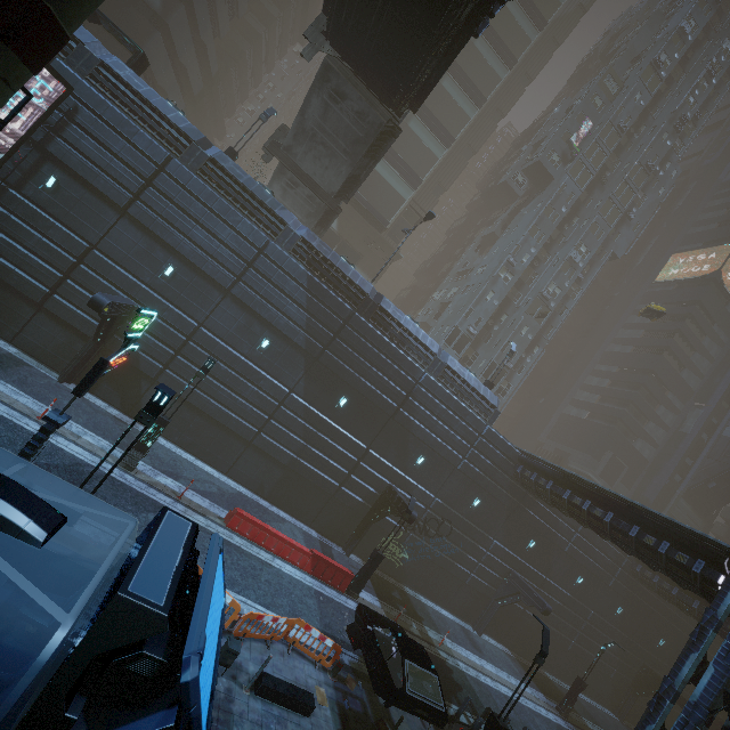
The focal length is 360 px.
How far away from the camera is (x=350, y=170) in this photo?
72.5 ft

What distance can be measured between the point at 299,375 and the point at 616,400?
49021mm

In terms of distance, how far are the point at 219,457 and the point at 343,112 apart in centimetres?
2021

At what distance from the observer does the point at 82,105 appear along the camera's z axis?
1709 centimetres

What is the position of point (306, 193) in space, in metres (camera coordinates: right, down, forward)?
(-4.09, -11.96, 25.44)

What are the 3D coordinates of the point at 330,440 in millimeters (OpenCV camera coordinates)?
(-2091, 4559, 21938)

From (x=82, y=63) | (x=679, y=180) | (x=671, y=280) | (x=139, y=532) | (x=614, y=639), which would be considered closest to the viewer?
(x=139, y=532)

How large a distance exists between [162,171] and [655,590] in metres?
43.2

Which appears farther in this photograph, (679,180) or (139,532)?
(679,180)

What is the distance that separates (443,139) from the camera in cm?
3944

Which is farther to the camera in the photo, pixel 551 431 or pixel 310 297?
pixel 551 431

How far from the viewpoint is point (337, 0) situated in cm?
1491

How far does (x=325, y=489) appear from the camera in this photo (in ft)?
72.5

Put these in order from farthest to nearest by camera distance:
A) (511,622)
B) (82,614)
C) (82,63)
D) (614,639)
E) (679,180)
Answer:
(679,180) → (614,639) → (511,622) → (82,63) → (82,614)

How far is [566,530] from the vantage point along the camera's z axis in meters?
27.6

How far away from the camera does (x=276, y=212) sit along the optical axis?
20.3 m

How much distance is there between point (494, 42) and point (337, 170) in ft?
109

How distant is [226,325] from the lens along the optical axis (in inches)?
782

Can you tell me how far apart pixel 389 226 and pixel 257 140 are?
190 feet

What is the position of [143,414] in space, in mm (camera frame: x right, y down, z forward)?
(-4834, 1081, 7953)

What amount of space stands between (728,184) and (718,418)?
39367mm

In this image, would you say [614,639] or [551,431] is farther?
[551,431]

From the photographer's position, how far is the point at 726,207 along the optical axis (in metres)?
56.5
